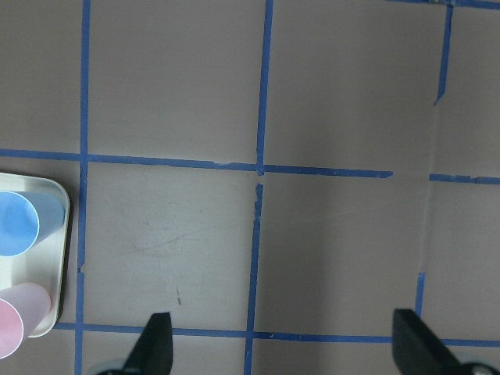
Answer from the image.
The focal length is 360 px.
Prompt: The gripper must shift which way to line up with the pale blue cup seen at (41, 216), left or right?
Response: left

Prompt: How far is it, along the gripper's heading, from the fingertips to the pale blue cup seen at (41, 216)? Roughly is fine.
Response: 26 cm

